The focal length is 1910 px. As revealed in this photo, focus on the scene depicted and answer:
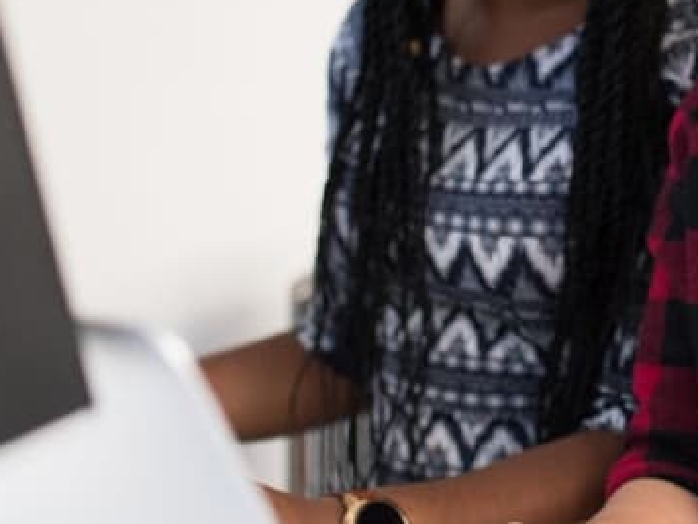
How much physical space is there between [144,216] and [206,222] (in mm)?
73

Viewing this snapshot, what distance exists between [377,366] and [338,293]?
0.08 m

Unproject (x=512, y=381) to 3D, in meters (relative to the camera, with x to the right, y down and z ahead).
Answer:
(0.13, 0.10, 1.53)

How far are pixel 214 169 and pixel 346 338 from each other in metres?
0.54

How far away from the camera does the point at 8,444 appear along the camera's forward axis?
393mm

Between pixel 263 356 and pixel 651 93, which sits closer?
pixel 651 93

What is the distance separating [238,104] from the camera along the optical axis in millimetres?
2154

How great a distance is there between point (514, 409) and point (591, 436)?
0.53 feet

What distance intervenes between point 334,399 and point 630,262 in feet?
1.22

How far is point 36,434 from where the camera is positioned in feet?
1.32

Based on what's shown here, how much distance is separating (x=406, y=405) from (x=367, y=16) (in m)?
0.35

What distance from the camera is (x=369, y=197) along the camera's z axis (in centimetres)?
164

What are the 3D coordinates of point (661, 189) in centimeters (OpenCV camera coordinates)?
(22, -5, 136)

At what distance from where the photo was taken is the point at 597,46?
149 centimetres

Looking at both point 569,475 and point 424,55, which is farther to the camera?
point 424,55

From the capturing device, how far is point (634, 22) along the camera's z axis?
4.92 ft

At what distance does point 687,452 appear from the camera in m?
1.21

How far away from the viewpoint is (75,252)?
2.08 metres

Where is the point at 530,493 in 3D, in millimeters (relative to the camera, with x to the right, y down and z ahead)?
(124, 157, 1313)

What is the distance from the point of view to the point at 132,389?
1.37 ft
